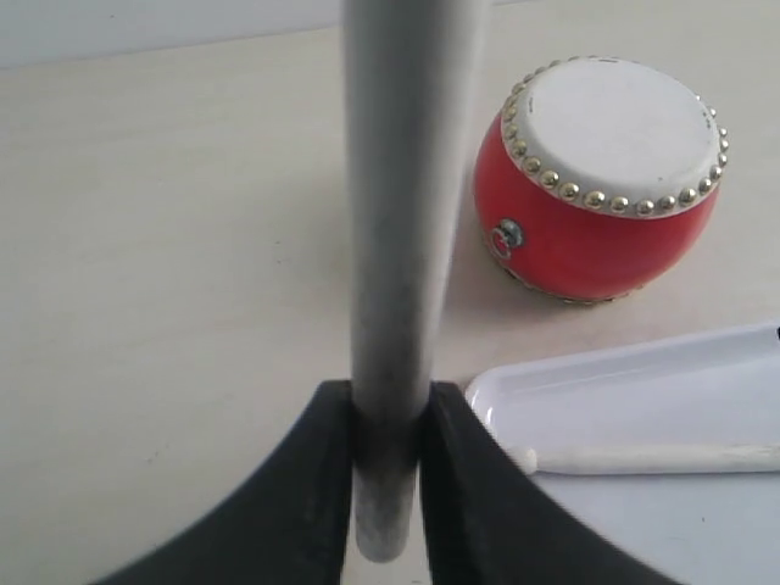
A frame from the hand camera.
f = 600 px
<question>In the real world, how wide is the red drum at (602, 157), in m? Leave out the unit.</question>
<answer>0.136</answer>
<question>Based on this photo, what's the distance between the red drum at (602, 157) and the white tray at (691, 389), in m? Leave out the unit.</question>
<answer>0.153</answer>
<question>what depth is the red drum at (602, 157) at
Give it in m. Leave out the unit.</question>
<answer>0.326</answer>
